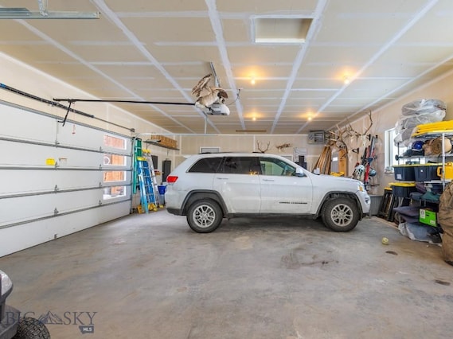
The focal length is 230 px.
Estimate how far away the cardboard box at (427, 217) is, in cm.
377.9
